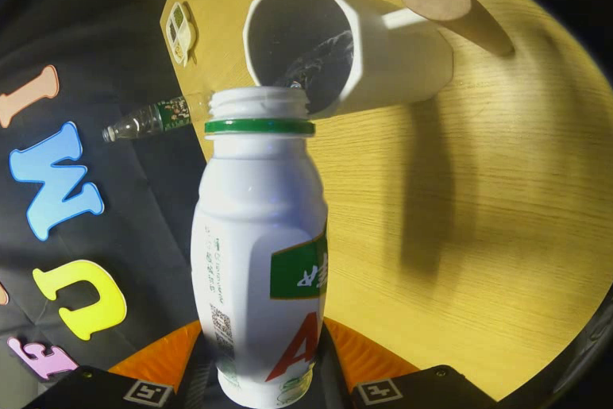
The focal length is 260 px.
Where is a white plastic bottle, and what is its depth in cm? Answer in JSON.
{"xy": [257, 242], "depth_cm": 8.2}
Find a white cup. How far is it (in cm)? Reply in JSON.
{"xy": [361, 51], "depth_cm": 8.0}
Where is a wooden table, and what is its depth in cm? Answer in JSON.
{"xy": [491, 227], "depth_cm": 16.4}
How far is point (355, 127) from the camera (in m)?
0.240
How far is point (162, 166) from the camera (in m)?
0.713
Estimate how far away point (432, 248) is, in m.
0.231
